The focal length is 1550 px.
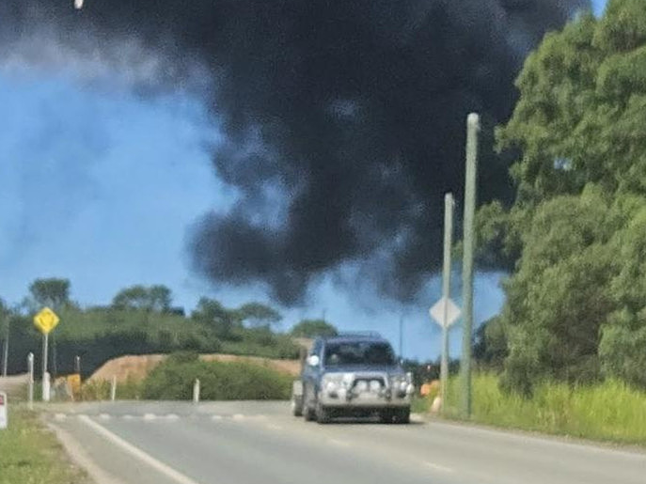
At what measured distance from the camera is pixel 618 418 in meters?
31.3

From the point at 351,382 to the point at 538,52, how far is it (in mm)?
18285

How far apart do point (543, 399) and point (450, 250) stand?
1126 centimetres

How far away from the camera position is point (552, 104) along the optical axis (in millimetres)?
48537

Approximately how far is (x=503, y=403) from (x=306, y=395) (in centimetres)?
603

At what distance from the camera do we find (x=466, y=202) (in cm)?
4021

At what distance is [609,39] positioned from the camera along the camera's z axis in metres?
47.2

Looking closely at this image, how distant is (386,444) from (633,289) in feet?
38.2

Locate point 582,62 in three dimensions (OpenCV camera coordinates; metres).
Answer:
(7.94, -5.49, 47.59)

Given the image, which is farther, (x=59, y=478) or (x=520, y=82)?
(x=520, y=82)

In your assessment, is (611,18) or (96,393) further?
(96,393)

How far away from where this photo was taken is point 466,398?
128 feet

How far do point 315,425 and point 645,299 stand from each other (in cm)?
799

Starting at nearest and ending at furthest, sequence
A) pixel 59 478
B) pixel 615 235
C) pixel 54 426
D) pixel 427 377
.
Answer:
pixel 59 478 < pixel 54 426 < pixel 615 235 < pixel 427 377

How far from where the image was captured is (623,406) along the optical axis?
31219 mm

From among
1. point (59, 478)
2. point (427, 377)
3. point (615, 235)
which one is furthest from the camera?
point (427, 377)

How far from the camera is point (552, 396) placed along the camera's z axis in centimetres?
3578

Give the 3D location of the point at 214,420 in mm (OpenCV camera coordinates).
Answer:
(-2553, 4219, 36536)

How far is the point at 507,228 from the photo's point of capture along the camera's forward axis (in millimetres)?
52224

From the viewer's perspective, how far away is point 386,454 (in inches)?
947

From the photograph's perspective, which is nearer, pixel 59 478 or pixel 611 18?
pixel 59 478

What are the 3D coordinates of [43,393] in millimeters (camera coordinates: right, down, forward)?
(-10062, 5455, 55642)

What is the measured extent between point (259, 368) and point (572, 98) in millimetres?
34838
